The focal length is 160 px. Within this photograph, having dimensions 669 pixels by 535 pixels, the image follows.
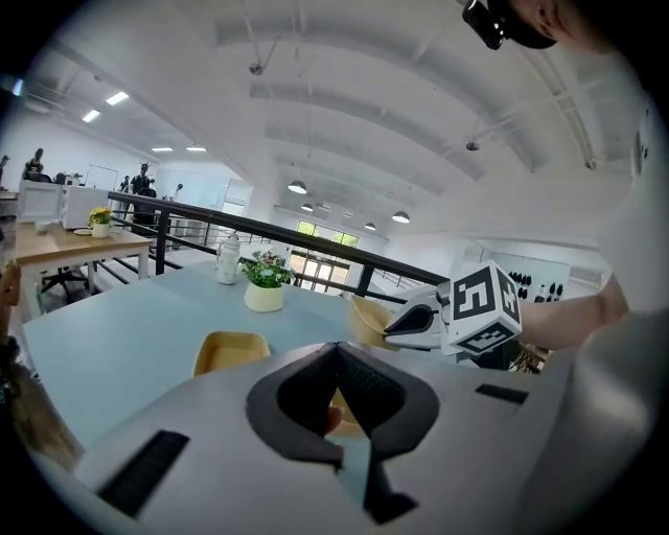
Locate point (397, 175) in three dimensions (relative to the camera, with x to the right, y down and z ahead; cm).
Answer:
(184.2, -266.0, 418.0)

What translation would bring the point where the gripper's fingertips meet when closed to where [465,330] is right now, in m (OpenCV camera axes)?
(0.134, 0.020, 0.027)

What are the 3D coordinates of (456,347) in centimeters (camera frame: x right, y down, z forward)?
(14.5, 10.1, 15.0)

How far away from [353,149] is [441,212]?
132.19 inches

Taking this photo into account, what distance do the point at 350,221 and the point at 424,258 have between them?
3356mm

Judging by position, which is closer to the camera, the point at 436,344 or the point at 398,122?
the point at 436,344

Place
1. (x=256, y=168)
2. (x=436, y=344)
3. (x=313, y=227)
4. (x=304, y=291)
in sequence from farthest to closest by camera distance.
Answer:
1. (x=313, y=227)
2. (x=256, y=168)
3. (x=304, y=291)
4. (x=436, y=344)

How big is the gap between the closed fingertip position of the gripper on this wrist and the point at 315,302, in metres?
0.58

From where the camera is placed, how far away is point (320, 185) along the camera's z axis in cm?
547.4

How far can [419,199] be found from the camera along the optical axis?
488.5cm

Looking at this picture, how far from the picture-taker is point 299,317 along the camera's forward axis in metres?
0.51

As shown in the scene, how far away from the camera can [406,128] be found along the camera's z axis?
8.514 feet

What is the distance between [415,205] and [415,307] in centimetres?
614.0

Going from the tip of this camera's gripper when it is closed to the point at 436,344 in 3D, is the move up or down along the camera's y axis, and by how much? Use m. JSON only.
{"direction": "down", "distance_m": 0.063}

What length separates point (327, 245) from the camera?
0.85 meters

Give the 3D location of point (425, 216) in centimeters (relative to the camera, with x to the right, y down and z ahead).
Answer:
(319.5, -167.9, 505.4)

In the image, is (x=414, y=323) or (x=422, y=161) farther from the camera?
(x=422, y=161)

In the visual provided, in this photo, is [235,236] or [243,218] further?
[243,218]

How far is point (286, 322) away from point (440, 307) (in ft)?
1.34

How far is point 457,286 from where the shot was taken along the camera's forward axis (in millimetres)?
173

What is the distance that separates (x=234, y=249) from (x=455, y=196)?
5587 millimetres

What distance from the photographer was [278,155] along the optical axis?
4.39m

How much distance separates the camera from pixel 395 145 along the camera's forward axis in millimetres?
3194

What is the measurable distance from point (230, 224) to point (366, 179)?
4.96 meters

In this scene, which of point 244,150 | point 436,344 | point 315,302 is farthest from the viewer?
point 244,150

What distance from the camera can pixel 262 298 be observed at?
45.2cm

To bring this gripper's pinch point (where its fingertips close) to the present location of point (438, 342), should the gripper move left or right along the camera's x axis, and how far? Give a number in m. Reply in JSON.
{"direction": "right", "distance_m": 0.139}
